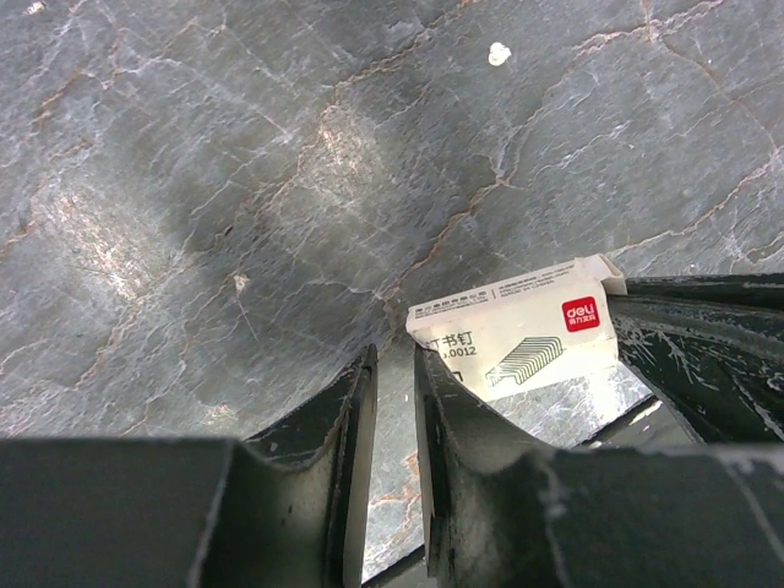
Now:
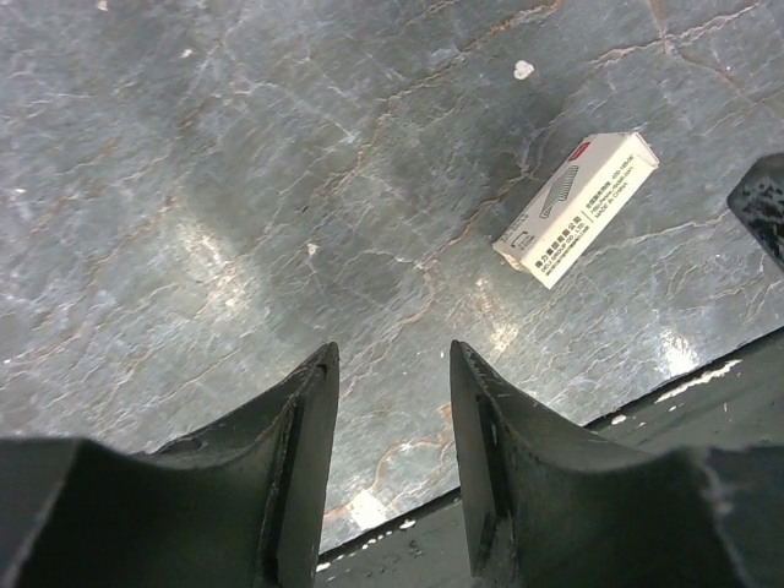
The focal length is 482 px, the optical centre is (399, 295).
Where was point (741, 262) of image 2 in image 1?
[713, 271]
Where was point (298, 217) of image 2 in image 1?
[219, 242]
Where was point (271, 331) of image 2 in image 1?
[189, 391]
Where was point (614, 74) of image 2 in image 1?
[597, 63]
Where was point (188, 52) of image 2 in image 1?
[37, 6]
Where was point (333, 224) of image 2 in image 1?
[268, 250]
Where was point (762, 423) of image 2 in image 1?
hidden
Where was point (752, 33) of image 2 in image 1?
[733, 24]
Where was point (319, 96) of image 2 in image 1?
[241, 79]
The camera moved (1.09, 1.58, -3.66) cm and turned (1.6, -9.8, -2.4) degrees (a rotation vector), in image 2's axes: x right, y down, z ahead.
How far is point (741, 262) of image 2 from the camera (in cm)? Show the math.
Match in image 1: (713, 271)
Lens distortion: small
With the camera's turn undone = (713, 271) rotated by (-1.6, 9.8, 2.4) degrees = (847, 299)
Shift in x = 847 - 741 = 106 px
Pixels from centre = 847 - 399 = 448 px
Depth = (focal length * move right - pixels from centre * move ahead) / shift = (482 * 1.09 - 448 * (-3.66)) / 106 = (525.38 - (-1639.68)) / 106 = 2165.06 / 106 = 20.4 cm
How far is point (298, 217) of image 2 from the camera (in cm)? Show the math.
Match in image 1: (219, 242)
Lens distortion: small
With the camera's turn undone = (219, 242) rotated by (-1.6, 9.8, 2.4) degrees = (310, 252)
Shift in y = 252 - 217 = 35 px
Pixels from centre = 252 - 295 = -43 px
Depth = (focal length * move down - pixels from centre * move ahead) / shift = (482 * 1.58 - (-43) * (-3.66)) / 35 = (761.56 - 157.38) / 35 = 604.18 / 35 = 17.3 cm
